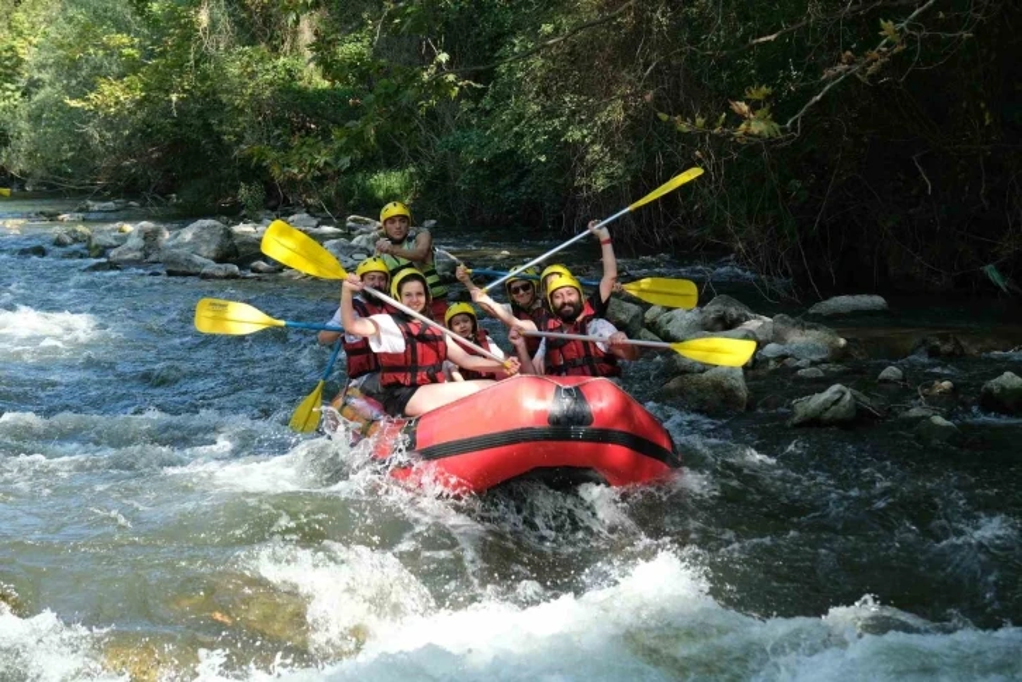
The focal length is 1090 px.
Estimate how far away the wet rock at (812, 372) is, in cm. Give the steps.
Edge pixels: (794, 374), (824, 372)
Physical span ≈ 18.2 cm
Span in the image = √((824 - 794)² + (374 - 372)²) = 30 px
Distance from the camera = focal length × physical span / span in the image = 1090 × 18.2 / 30 = 661.3 cm
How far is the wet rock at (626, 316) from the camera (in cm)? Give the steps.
Edge pixels: (607, 306), (643, 326)
Physical span ≈ 31.4 cm
Span in the image = √((643 - 607)² + (326 - 306)²) = 41 px
Distance from the camera = focal length × physical span / span in the image = 1090 × 31.4 / 41 = 834.8 cm
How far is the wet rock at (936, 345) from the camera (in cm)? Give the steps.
Edge pixels: (912, 350), (966, 350)
Physical span ≈ 34.5 cm
Span in the image = 966 - 912 = 54 px
Distance from the camera = focal length × physical span / span in the image = 1090 × 34.5 / 54 = 696.4 cm
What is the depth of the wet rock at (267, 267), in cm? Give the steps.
Edge pixels: (249, 267), (281, 267)
Physical span ≈ 36.3 cm
Span in the image = 281 - 249 = 32 px
Distance from the camera = focal length × physical span / span in the image = 1090 × 36.3 / 32 = 1236.5 cm
